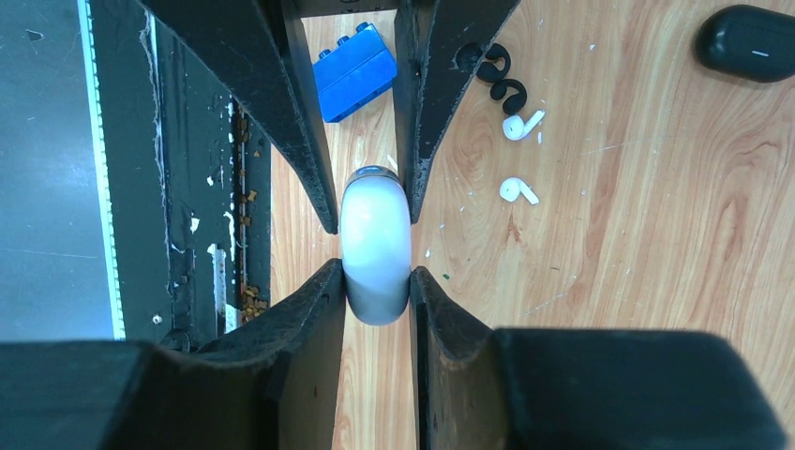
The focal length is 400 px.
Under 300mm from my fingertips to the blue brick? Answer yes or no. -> yes
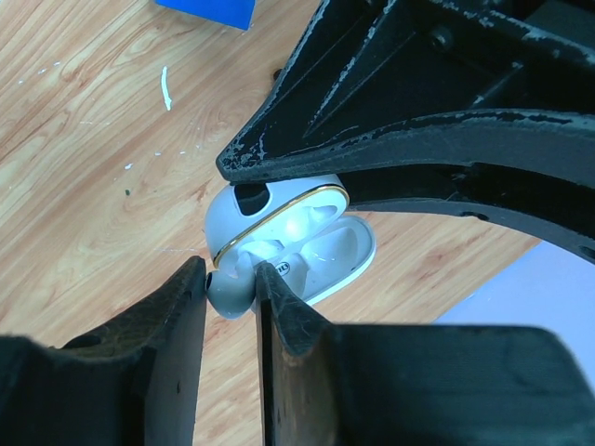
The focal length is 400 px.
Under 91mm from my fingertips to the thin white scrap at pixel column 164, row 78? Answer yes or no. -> no
